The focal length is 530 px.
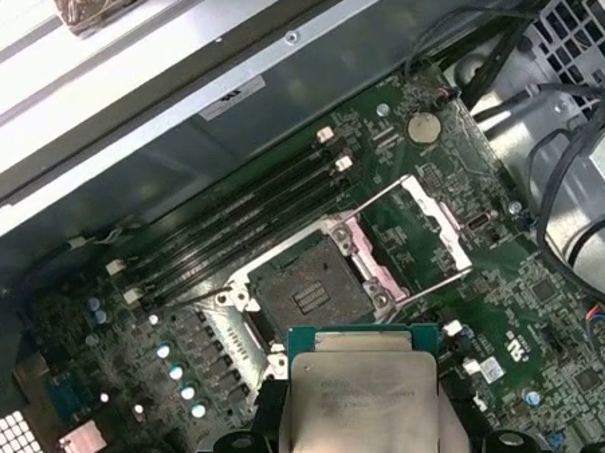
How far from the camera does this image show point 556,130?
32.6cm

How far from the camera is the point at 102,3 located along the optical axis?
0.356 metres

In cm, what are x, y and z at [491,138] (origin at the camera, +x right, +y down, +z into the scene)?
(12.2, -5.7, 33.5)

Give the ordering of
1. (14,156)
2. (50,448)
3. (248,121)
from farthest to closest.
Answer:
(14,156)
(50,448)
(248,121)

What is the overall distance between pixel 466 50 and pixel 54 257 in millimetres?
276

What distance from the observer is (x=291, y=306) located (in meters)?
0.325

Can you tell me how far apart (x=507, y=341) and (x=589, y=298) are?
56mm

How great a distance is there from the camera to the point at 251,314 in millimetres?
328

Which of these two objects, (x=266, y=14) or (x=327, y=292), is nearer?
(x=266, y=14)

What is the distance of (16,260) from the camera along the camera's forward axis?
0.264m

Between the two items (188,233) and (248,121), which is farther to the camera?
(188,233)

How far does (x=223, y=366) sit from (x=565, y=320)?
0.208m

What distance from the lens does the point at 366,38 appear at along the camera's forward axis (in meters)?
0.243

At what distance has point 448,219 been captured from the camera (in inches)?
12.22

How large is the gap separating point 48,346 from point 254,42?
0.241 meters

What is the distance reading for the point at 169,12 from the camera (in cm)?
36.1

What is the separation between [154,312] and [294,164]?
0.402ft

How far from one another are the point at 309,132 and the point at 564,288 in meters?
0.183

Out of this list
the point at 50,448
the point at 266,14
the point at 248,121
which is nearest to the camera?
the point at 266,14

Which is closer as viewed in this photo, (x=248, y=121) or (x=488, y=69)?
(x=248, y=121)

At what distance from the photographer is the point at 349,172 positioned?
1.059 feet

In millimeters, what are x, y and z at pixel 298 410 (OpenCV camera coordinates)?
(-1, 53, 158)

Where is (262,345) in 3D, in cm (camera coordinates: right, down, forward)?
(-2.3, 7.0, 32.2)
